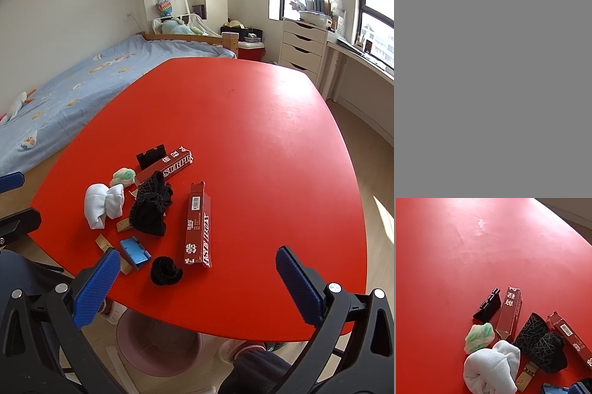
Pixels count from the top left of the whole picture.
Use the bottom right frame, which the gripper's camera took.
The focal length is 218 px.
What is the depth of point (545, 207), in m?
0.55
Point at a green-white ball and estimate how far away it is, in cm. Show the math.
Pixel: (479, 336)
Edges: (465, 342), (494, 331)
Apparent size = √((494 - 465)² + (342 - 331)²) = 31 px
True size ≈ 3.3 cm
Distance = focal length × true size / apparent size = 218 × 3.3 / 31 = 23.2 cm
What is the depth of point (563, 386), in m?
0.21
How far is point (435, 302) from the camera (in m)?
0.27
